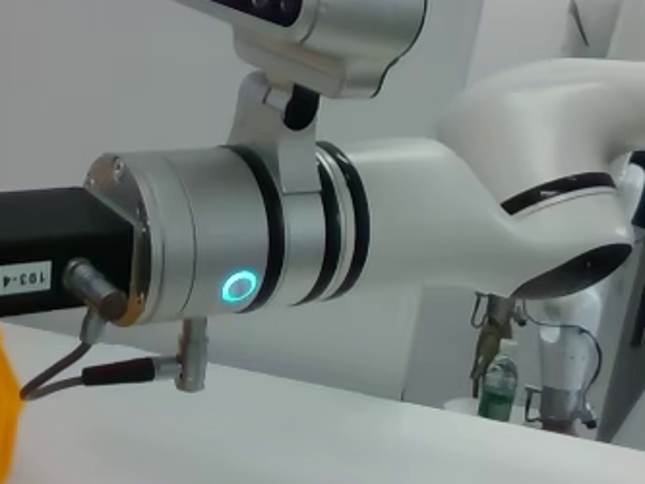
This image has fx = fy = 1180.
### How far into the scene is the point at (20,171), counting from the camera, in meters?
0.86 meters

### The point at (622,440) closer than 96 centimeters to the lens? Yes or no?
no

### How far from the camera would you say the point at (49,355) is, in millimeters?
786 millimeters

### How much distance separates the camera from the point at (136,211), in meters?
0.40 meters

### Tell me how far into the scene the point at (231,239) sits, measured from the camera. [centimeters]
42 centimeters

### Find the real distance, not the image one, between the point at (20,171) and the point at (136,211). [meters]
0.48 meters

